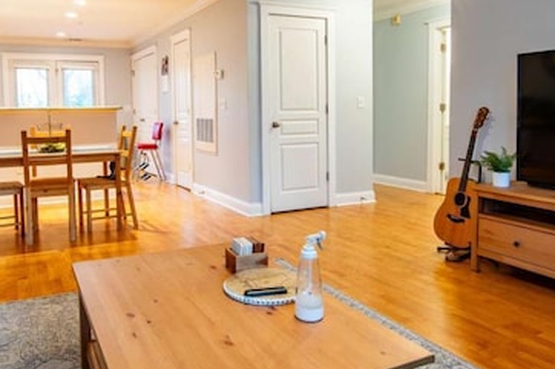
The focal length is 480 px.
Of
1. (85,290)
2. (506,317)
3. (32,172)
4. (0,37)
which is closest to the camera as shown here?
(85,290)

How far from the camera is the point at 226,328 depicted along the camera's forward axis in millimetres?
1434

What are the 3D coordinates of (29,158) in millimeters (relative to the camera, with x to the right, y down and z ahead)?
(-2052, -215, 3789)

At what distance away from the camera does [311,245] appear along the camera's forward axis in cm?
150

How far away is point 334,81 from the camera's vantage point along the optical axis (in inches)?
203

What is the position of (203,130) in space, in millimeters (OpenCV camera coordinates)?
(-934, -673, 5850)

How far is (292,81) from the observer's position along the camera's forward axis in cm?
490

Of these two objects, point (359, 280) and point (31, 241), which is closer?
point (359, 280)

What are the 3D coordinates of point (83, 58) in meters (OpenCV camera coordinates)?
(-3.70, -2.39, 8.66)

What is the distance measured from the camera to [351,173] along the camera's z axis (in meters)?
5.42

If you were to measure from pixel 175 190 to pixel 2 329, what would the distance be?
13.8ft

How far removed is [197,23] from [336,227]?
10.1 ft

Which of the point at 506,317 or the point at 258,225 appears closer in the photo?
the point at 506,317

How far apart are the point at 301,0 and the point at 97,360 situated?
4078 mm

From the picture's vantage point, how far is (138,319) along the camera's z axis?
4.88 ft

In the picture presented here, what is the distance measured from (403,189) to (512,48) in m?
3.16

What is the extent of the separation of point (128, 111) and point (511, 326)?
7.92 meters

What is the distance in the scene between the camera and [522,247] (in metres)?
3.06

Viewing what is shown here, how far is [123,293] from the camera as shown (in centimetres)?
169

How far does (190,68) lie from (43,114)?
74.4 inches

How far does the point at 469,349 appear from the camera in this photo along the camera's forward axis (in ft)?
7.47

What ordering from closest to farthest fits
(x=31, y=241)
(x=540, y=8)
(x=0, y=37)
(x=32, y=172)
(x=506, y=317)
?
(x=506, y=317)
(x=540, y=8)
(x=31, y=241)
(x=32, y=172)
(x=0, y=37)

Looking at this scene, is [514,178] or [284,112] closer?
[514,178]
